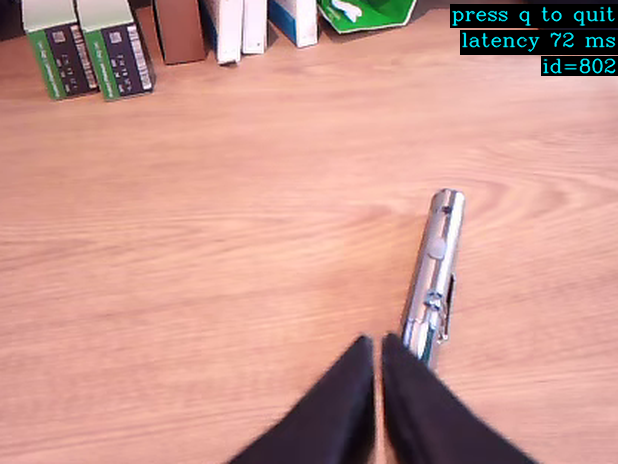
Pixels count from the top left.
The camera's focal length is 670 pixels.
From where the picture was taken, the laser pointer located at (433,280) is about 28.5 centimeters away.
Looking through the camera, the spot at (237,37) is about 47.2 centimeters away.
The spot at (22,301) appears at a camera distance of 31.4 centimeters.
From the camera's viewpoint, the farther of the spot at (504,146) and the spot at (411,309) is the spot at (504,146).
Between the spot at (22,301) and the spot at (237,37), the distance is 24.3 centimeters.
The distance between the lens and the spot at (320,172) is 37.1 centimeters.
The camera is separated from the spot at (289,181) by 36.7 centimeters.
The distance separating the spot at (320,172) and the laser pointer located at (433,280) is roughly 11.2 centimeters.
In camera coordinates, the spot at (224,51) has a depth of 47.4 centimeters.
